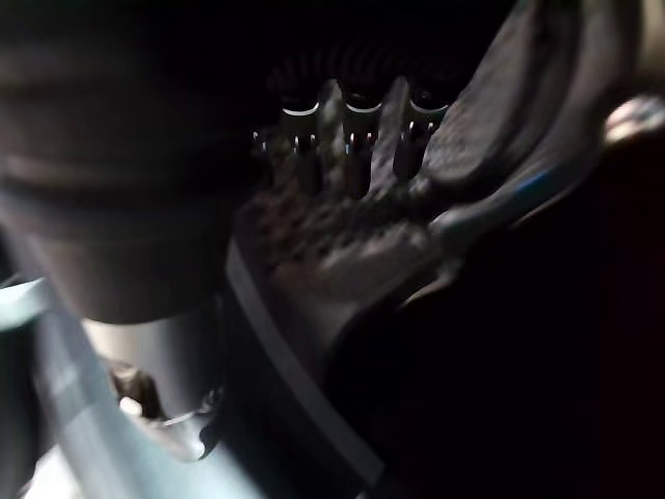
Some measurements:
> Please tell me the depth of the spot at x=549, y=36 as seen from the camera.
The camera is separated from the spot at x=549, y=36 by 126 mm.
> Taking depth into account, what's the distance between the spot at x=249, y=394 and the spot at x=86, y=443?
The spot at x=86, y=443 lies at a distance from the spot at x=249, y=394 of about 51 mm.
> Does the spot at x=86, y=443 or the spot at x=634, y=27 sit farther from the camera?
Between the spot at x=86, y=443 and the spot at x=634, y=27, the more distant from the lens is the spot at x=634, y=27.
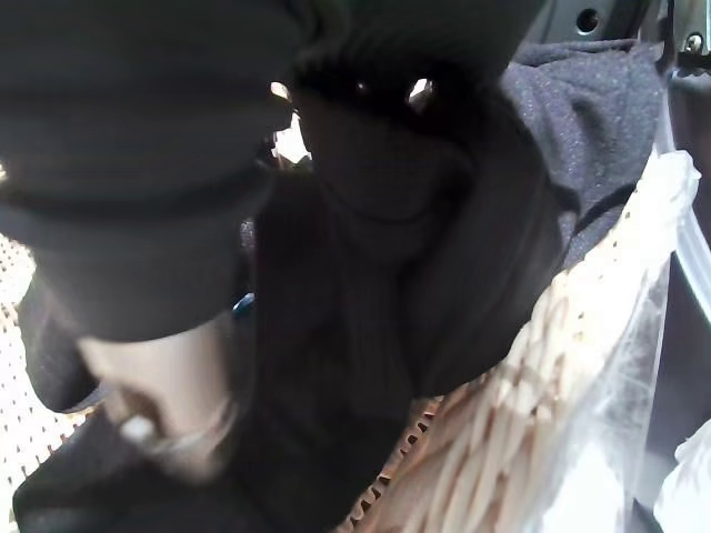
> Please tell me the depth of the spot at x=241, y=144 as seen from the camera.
The camera is separated from the spot at x=241, y=144 by 64 mm.
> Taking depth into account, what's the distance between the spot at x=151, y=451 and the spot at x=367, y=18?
The spot at x=367, y=18 lies at a distance from the spot at x=151, y=451 of about 116 mm.
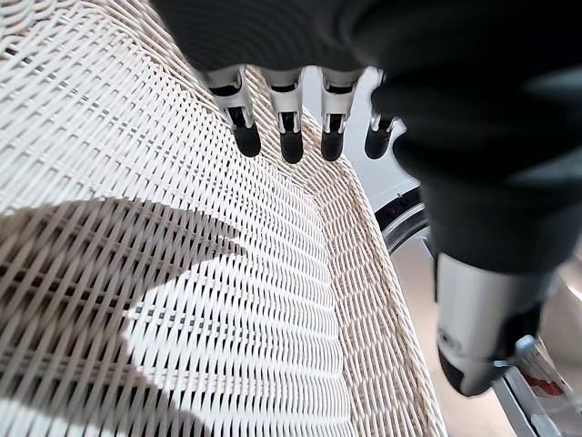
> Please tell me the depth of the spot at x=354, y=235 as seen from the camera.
The camera is separated from the spot at x=354, y=235 by 313 mm.
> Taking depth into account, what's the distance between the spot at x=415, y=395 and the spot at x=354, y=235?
The spot at x=354, y=235 lies at a distance from the spot at x=415, y=395 of about 158 mm.
